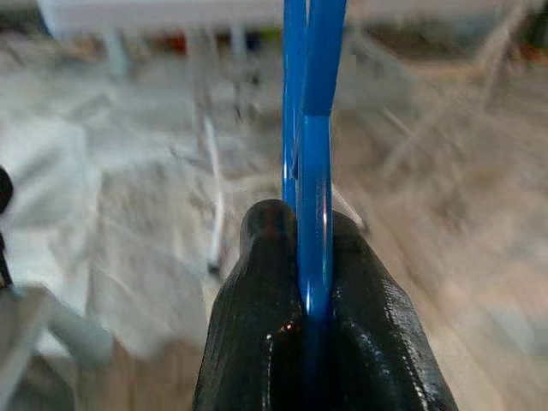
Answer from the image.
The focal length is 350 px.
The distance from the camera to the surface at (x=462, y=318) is 90.9 cm.
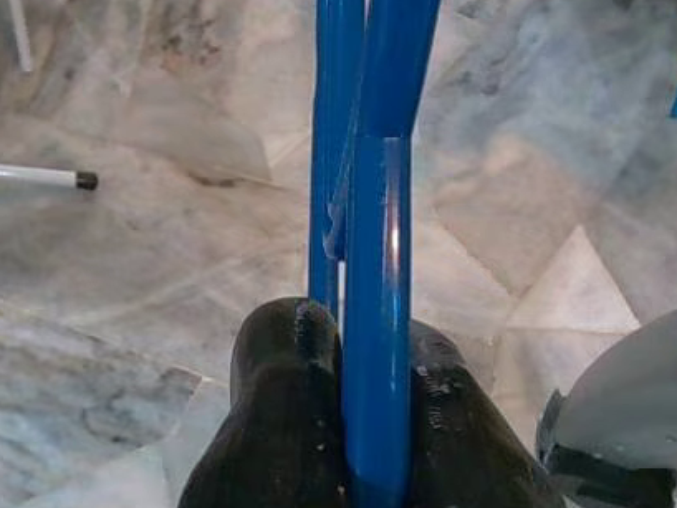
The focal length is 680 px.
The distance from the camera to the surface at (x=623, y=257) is 92.4 cm.
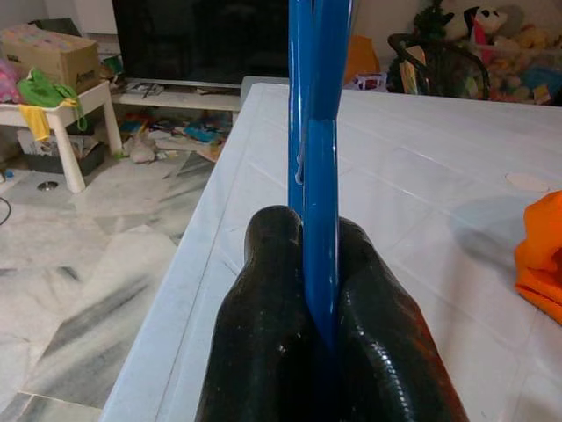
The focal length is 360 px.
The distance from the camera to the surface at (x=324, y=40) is 6.6 cm.
